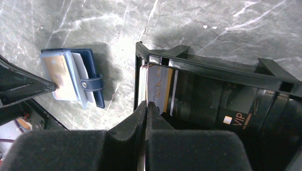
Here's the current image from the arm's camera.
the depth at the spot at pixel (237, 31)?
Somewhere near 17.2 cm.
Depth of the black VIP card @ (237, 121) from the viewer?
Estimated at 20.3 cm.
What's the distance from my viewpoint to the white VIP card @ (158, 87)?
Somewhere near 19.7 cm.
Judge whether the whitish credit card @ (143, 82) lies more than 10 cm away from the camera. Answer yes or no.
yes
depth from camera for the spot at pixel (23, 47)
The camera is 34.3 cm from the spot at pixel (23, 47).
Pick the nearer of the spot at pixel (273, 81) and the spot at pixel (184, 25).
Going with the spot at pixel (273, 81).
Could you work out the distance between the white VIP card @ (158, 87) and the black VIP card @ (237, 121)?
It's about 11.3 cm.
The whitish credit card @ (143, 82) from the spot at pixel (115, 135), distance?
The distance is about 10.8 cm.
